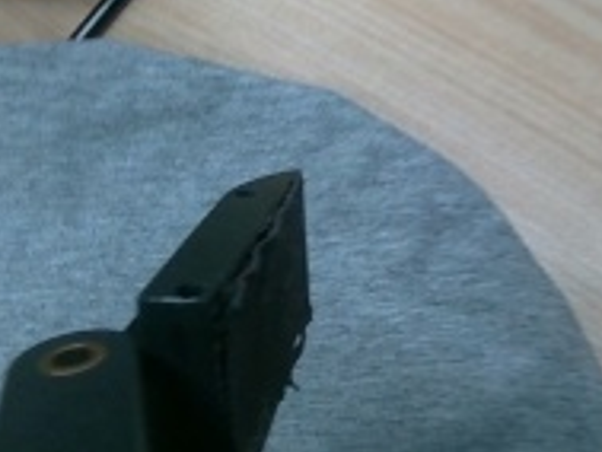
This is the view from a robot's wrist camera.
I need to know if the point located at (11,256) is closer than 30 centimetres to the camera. Yep.
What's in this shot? A dark gripper finger with a ragged edge sits over a grey-blue piece of fabric with a curved edge, on a light wood-grain surface, with part of a thin black object at the top.
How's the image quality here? It's soft and a bit blurry, with dim lighting on the dark parts.
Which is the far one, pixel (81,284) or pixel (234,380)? Pixel (81,284).
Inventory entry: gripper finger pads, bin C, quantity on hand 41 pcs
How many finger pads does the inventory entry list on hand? 41 pcs
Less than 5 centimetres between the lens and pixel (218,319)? Nope.
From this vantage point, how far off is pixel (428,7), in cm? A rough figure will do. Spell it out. Sixteen centimetres.
